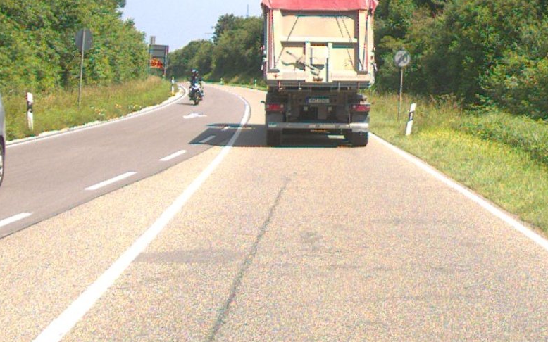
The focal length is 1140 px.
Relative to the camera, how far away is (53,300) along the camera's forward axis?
824 cm

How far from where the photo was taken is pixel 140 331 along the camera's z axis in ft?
23.7

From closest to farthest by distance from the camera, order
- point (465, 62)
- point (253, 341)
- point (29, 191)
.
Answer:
point (253, 341) → point (29, 191) → point (465, 62)

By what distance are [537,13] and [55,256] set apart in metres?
38.3

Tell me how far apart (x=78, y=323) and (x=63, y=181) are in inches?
405

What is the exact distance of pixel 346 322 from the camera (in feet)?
24.4

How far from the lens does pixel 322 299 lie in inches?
325

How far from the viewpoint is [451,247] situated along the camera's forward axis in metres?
10.9

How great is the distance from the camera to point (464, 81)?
44.9 meters

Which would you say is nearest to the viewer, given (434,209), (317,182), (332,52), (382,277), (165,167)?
(382,277)

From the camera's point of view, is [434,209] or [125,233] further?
[434,209]

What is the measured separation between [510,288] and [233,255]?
107 inches

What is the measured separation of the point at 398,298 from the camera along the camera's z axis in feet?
27.5

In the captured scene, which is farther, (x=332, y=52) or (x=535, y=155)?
(x=332, y=52)

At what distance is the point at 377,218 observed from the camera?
13.1 m

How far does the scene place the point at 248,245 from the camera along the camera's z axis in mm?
10948

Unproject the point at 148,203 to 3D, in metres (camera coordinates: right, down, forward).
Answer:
(-1.57, 0.39, 14.69)

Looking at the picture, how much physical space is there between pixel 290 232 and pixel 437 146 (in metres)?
13.7

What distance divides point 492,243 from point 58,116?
93.1ft

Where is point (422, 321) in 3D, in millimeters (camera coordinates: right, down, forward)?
(984, 942, 7525)

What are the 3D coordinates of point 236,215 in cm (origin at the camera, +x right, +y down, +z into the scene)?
(-43, 49, 1329)

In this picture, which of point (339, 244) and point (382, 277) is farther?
point (339, 244)

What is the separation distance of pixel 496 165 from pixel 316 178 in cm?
353
